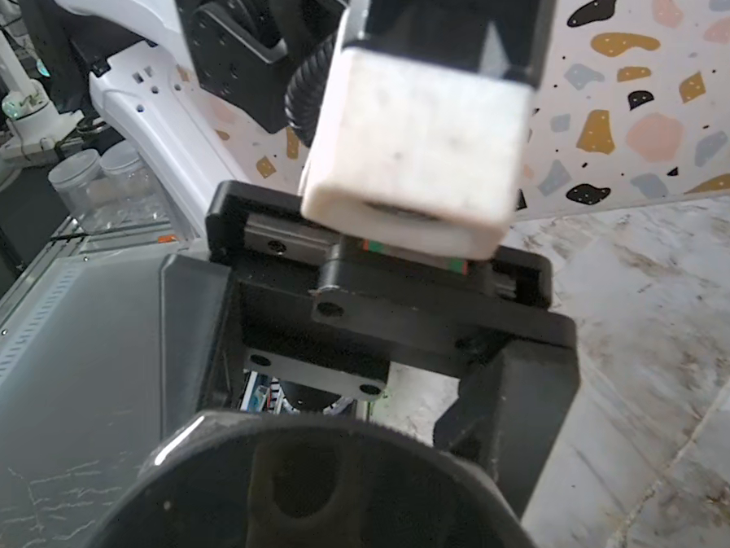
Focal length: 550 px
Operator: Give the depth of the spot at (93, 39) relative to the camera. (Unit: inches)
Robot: It's about 15.0 inches away.
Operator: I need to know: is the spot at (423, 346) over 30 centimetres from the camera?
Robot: no
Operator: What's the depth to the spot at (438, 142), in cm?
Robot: Roughly 7.4 centimetres.
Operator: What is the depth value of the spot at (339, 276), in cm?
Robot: It's 14.1 centimetres away.
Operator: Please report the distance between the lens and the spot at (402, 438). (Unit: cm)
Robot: Approximately 8.2 centimetres.
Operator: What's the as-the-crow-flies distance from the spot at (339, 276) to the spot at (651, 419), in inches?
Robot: It comes to 15.2 inches.
